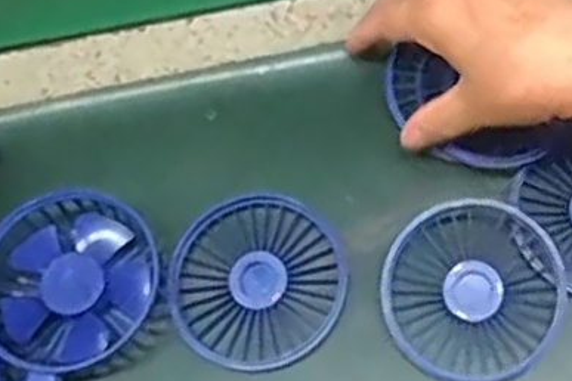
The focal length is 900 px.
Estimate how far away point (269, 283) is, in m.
0.452
